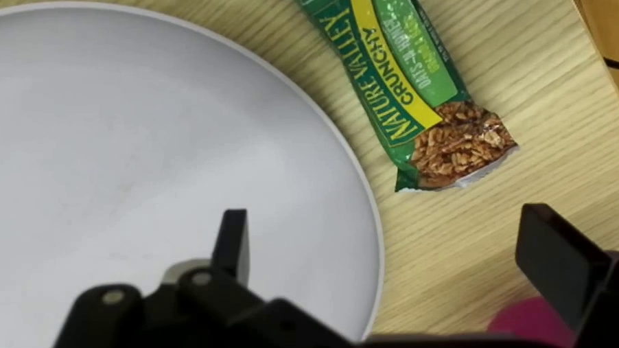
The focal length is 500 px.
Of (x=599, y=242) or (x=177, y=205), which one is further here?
(x=599, y=242)

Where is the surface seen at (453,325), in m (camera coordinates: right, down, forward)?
(0.082, 0.087, 0.292)

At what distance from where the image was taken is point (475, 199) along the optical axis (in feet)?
0.845

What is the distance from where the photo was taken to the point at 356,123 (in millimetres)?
238

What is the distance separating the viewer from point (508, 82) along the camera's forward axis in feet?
0.760

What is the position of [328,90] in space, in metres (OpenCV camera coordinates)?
(0.009, -0.038, 0.230)

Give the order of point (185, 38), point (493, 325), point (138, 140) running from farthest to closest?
point (493, 325) → point (138, 140) → point (185, 38)

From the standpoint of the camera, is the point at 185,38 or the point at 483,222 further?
the point at 483,222

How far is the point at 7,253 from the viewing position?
255mm

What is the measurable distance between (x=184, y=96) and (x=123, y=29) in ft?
0.124

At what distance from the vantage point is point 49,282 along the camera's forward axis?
10.39 inches

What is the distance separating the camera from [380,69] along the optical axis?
20.0 cm

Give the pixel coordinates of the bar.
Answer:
(381, 60)

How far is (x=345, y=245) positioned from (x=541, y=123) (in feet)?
0.362

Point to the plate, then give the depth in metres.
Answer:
(86, 154), 0.234 metres

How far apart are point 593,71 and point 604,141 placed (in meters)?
0.037

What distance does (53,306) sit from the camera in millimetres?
271

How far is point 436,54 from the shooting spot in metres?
0.201
